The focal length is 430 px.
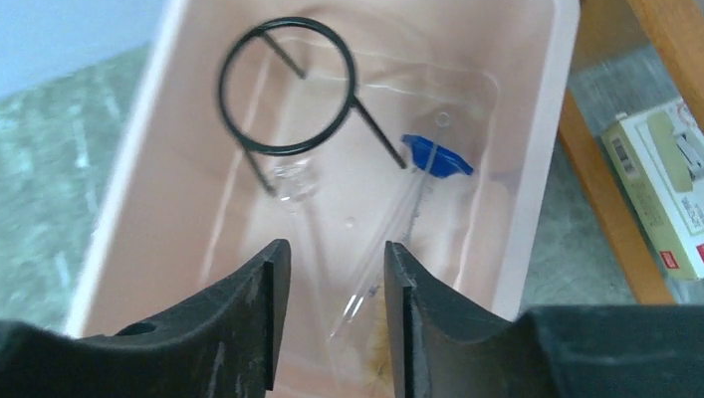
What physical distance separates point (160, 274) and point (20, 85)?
0.958 feet

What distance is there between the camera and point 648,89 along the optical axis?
0.329 meters

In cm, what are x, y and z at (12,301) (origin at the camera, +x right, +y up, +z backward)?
(-30.8, -9.3, -38.8)

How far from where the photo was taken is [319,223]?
35.5 cm

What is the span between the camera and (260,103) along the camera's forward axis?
0.339 meters

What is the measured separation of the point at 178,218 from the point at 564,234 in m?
0.279

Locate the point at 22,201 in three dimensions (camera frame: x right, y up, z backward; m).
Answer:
(-0.309, -0.002, -0.402)

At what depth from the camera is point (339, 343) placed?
34.0cm

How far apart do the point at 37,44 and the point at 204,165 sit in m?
0.224

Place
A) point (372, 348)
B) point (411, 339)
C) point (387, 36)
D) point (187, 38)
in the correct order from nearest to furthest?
point (411, 339), point (187, 38), point (387, 36), point (372, 348)

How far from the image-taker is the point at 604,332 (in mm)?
34

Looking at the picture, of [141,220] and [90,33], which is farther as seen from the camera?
[90,33]

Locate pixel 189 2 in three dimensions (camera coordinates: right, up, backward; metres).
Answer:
(-0.091, 0.110, -0.239)

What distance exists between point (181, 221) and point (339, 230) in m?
0.124

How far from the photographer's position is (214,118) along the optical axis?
0.286m

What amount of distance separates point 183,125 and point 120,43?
0.678ft

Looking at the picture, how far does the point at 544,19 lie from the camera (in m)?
0.217

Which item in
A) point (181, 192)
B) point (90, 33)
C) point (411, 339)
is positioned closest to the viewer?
point (411, 339)

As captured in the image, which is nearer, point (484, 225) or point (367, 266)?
point (484, 225)

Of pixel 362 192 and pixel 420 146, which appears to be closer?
pixel 420 146

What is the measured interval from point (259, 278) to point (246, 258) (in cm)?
25.3

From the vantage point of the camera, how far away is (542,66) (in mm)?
210

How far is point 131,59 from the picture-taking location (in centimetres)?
40.7
